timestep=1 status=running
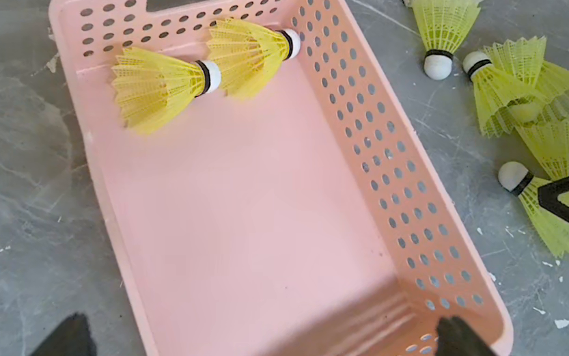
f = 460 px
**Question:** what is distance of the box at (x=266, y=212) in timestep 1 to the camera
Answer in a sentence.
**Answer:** The photo places the box at (x=266, y=212) in timestep 1 at a depth of 0.364 m.

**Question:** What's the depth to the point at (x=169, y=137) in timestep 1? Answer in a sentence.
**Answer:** The point at (x=169, y=137) in timestep 1 sits 0.349 m from the camera.

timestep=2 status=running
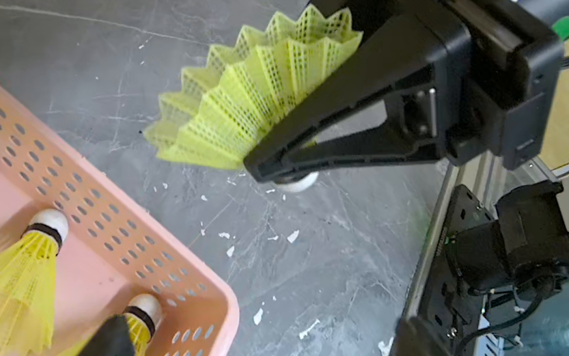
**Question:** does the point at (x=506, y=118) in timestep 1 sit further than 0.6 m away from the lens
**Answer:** No.

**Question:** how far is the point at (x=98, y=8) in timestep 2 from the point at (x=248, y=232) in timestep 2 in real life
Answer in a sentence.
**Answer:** Going straight from the point at (x=248, y=232) in timestep 2 to the point at (x=98, y=8) in timestep 2 covers 0.243 m.

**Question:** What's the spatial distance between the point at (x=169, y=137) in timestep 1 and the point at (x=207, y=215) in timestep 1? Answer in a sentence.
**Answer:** A string stretched from the point at (x=169, y=137) in timestep 1 to the point at (x=207, y=215) in timestep 1 would measure 0.062 m.

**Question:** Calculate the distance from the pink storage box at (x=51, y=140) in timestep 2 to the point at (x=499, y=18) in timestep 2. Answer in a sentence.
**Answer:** The segment joining the pink storage box at (x=51, y=140) in timestep 2 and the point at (x=499, y=18) in timestep 2 has a length of 0.244 m.

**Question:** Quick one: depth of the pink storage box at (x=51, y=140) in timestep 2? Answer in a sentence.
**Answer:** The depth at the pink storage box at (x=51, y=140) in timestep 2 is 0.268 m.

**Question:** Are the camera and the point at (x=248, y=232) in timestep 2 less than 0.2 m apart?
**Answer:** No.

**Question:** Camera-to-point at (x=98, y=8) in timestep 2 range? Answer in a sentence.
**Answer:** The depth at the point at (x=98, y=8) in timestep 2 is 0.407 m.

